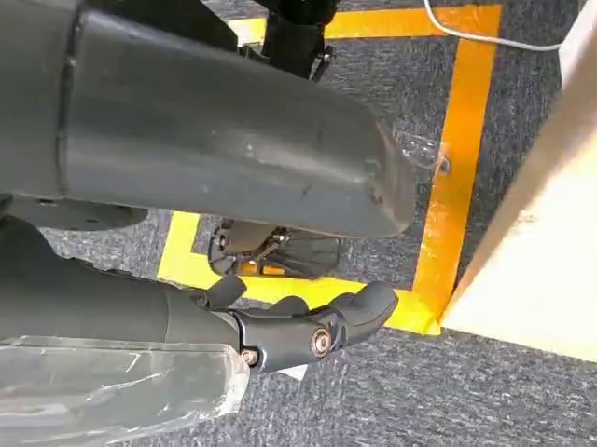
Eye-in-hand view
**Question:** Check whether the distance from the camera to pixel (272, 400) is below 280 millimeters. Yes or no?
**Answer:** No.

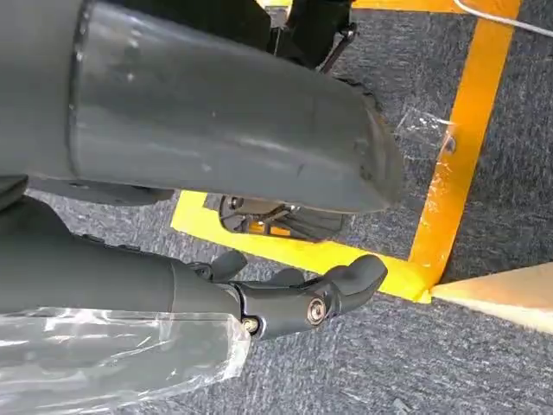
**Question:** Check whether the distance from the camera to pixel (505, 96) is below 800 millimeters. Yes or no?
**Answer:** Yes.

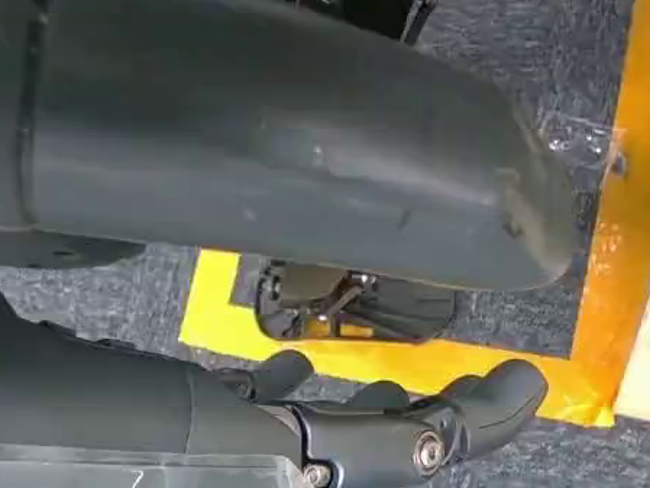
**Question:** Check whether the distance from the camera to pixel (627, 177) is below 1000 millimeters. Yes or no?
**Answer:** Yes.

